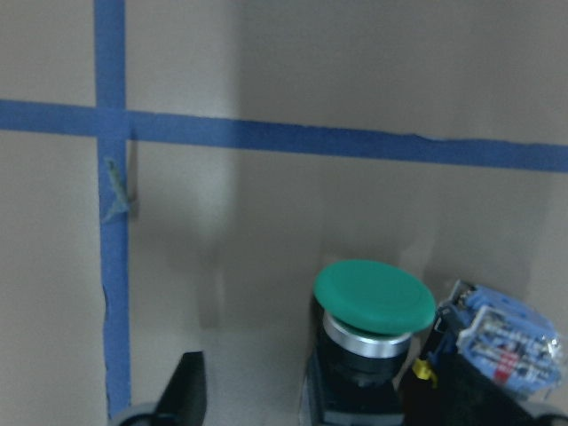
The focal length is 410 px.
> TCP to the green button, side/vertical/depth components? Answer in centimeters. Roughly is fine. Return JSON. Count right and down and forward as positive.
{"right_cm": 2, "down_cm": -3, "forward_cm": -2}
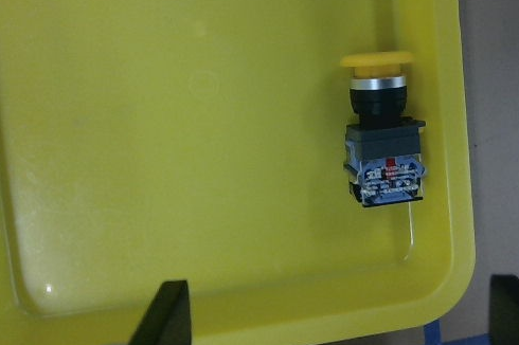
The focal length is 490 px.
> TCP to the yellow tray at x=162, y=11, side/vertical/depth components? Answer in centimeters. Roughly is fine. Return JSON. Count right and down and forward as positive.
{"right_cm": -8, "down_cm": -10, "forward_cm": 11}
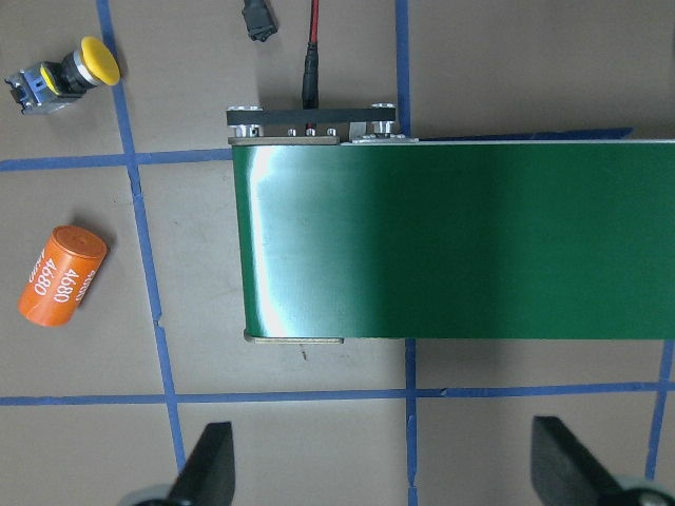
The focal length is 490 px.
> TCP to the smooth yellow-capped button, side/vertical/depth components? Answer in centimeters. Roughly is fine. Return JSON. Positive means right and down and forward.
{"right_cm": -20, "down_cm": -18, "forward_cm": 24}
